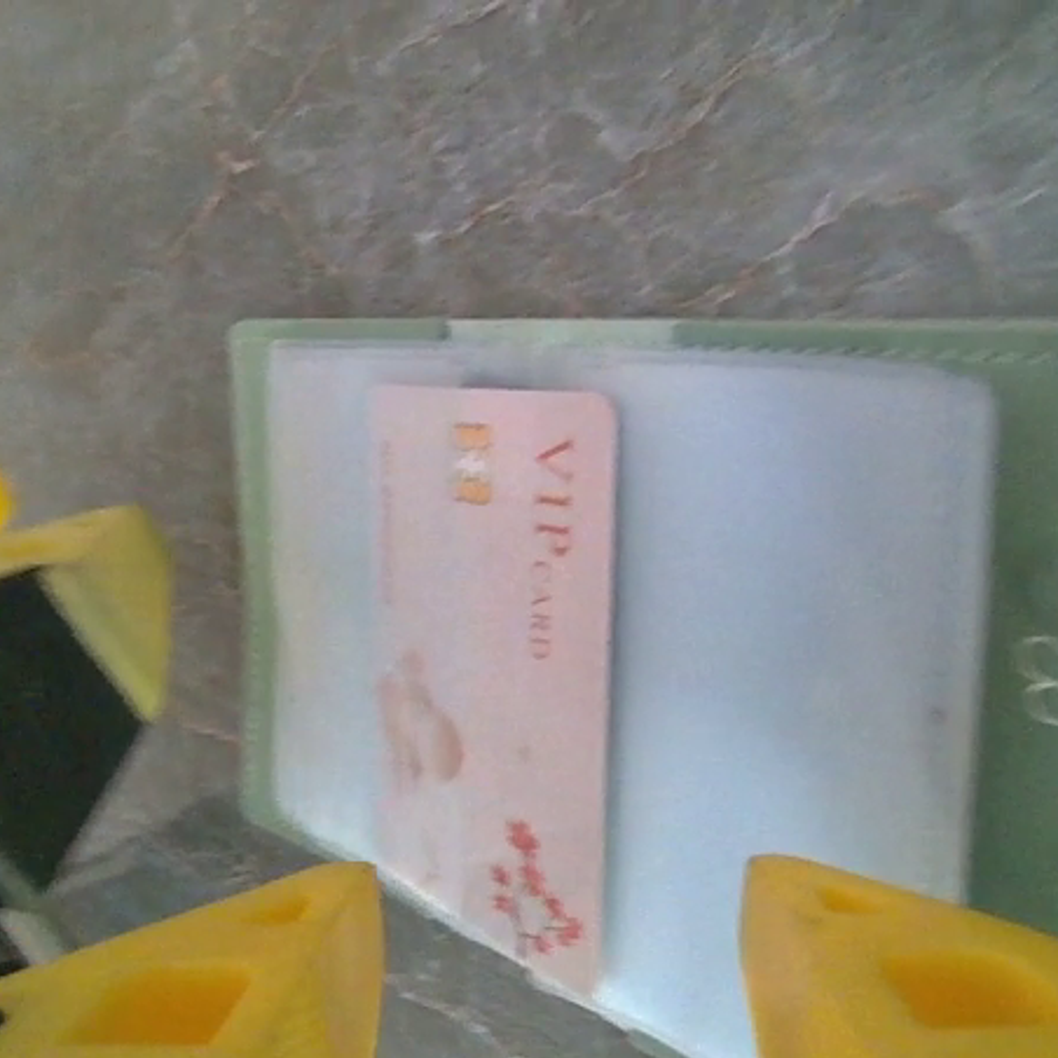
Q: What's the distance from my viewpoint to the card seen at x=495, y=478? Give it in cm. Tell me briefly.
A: From the viewpoint of this photo, the card seen at x=495, y=478 is 13.9 centimetres away.
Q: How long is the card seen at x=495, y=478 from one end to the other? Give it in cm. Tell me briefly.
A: Measured along its longest side, the card seen at x=495, y=478 is about 9.0 centimetres.
